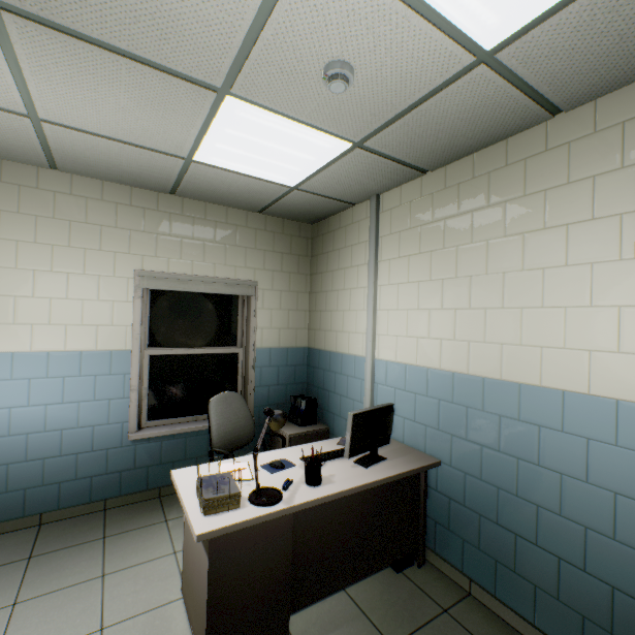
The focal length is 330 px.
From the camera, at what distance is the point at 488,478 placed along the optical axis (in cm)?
236

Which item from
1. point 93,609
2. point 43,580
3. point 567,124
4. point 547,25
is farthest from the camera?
point 43,580

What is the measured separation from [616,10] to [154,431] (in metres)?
4.44

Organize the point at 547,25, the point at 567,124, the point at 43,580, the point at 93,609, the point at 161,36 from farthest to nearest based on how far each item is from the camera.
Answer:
1. the point at 43,580
2. the point at 93,609
3. the point at 567,124
4. the point at 161,36
5. the point at 547,25

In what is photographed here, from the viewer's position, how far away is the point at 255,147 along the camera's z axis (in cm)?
254

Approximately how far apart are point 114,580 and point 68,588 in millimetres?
288

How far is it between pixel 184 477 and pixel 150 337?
6.39 ft

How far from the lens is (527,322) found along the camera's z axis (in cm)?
217

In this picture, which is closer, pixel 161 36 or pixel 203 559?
pixel 161 36

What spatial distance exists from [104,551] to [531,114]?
4.50m

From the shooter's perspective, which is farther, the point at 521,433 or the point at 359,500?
the point at 359,500

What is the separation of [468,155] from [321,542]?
118 inches

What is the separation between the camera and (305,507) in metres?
2.00

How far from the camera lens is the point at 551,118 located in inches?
81.7

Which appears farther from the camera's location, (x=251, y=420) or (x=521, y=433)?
(x=251, y=420)

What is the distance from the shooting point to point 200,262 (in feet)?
12.5

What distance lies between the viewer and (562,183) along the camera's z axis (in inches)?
79.7

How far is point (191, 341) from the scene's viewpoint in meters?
3.94

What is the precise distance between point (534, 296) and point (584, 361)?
1.56ft

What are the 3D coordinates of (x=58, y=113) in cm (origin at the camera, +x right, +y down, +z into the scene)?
(-172, -136, 219)

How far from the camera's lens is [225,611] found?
1.81m

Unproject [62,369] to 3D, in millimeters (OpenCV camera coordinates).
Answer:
(-2428, 491, 3152)

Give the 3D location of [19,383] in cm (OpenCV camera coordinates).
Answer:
(-269, 60, 299)
